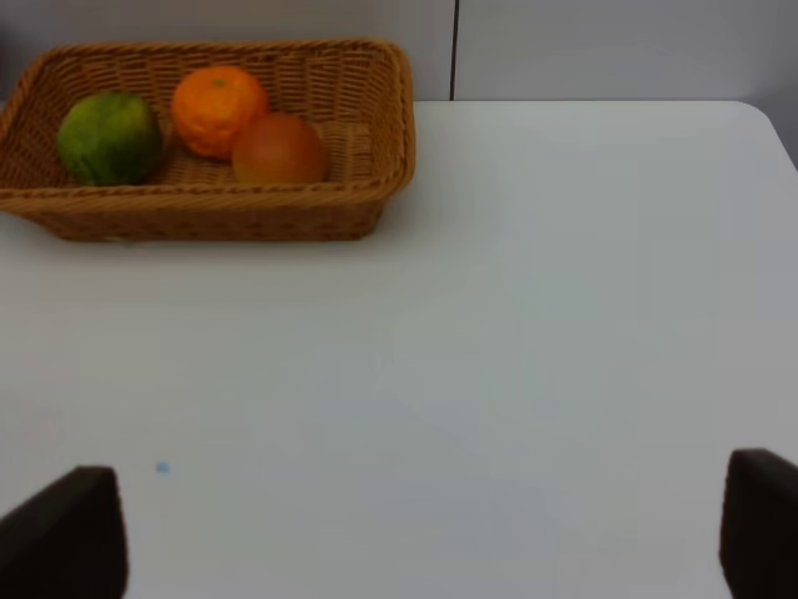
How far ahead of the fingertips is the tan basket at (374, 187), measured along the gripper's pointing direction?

0.372m forward.

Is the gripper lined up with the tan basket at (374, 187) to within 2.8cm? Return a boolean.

False

